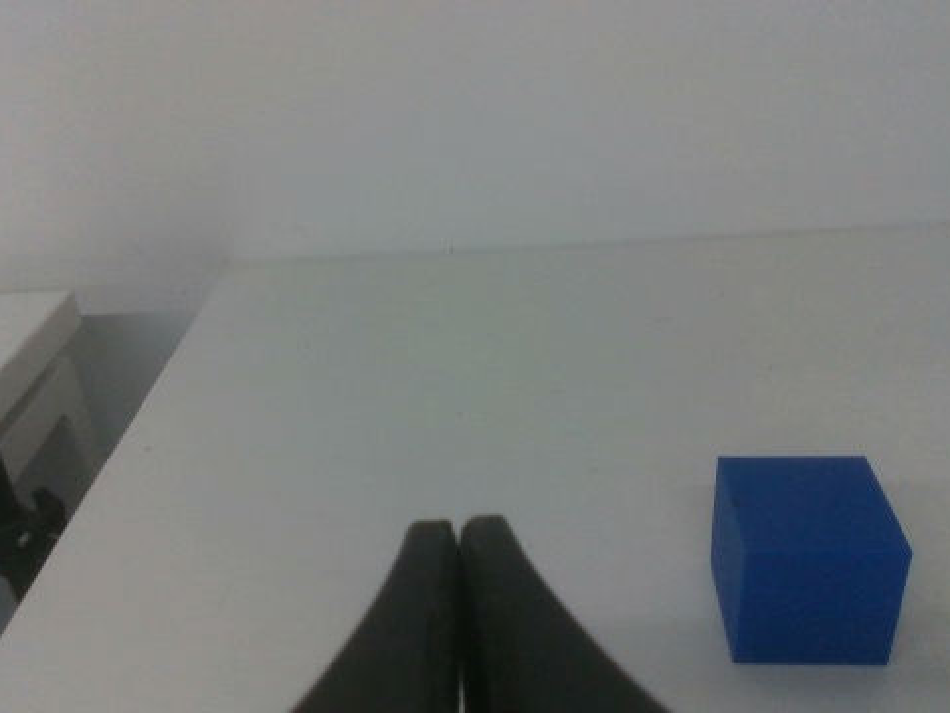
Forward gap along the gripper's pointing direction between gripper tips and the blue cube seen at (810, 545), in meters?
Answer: In the gripper's forward direction, the gap from the tips to the blue cube seen at (810, 545) measures 0.141 meters.
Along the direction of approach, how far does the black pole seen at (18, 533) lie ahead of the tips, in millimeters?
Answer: Only counting the approach direction, the black pole seen at (18, 533) is forward of the fingertip plane by 305 millimeters.
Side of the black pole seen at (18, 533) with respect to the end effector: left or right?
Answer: In the photo, the black pole seen at (18, 533) is found to the left of the gripper.
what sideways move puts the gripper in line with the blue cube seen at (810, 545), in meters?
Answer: The off-center distance of the blue cube seen at (810, 545) from the gripper centerline is 0.112 meters to the right.
